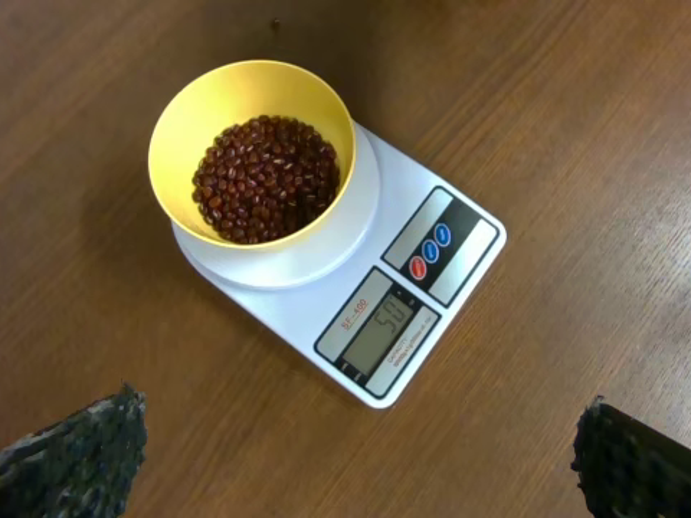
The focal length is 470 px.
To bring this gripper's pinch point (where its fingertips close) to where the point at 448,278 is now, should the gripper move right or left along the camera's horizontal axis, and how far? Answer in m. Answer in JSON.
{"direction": "right", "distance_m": 0.066}

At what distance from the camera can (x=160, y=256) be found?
0.347 meters

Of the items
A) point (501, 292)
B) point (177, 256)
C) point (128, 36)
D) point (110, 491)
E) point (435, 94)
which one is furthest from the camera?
point (128, 36)

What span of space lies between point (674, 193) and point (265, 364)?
12.80 inches

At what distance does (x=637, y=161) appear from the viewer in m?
0.346

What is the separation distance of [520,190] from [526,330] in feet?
0.344

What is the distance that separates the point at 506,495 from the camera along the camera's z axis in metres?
0.287

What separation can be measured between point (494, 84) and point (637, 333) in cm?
21.8

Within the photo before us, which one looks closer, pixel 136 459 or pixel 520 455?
pixel 136 459

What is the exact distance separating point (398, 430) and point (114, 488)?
23.8 cm

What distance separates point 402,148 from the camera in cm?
36.0

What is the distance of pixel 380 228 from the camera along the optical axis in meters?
0.318

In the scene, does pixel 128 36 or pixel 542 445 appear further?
pixel 128 36

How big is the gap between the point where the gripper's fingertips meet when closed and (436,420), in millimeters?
226

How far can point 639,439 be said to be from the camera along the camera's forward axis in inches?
3.01

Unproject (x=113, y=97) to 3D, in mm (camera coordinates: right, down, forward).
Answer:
(-190, -133, 391)

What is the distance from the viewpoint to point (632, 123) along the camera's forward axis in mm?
355

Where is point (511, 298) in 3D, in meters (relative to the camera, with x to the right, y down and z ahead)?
(0.117, 0.028, 0.322)

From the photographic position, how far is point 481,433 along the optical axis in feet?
0.978

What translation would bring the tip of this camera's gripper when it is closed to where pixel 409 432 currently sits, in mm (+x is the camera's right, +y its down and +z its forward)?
(38, 79, 206)

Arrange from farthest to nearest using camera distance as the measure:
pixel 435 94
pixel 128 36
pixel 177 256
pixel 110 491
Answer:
pixel 128 36 → pixel 435 94 → pixel 177 256 → pixel 110 491

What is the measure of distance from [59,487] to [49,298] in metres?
0.319

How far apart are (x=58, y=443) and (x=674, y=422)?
34.8cm

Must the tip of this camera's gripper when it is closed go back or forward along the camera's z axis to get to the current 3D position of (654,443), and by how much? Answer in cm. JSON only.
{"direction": "back", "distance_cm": 2.2}

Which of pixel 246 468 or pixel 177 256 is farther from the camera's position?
pixel 177 256

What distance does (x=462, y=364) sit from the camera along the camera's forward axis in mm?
311

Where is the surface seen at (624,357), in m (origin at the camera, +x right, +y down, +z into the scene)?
(0.189, 0.067, 0.306)
